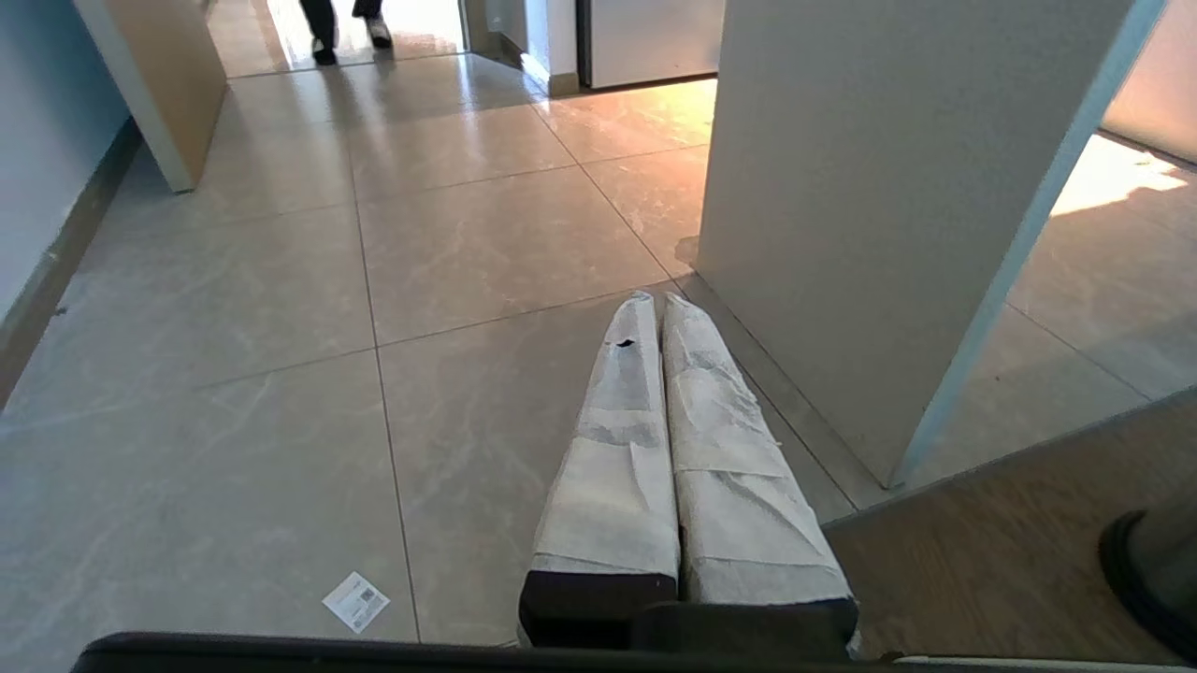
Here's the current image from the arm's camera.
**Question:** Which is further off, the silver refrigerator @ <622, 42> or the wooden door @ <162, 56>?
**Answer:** the silver refrigerator

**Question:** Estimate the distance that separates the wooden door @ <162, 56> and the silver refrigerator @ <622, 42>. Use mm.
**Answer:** 1366 millimetres

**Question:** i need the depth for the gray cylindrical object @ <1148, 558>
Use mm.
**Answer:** 758 millimetres

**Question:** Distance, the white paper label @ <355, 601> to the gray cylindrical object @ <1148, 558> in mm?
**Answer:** 999 millimetres

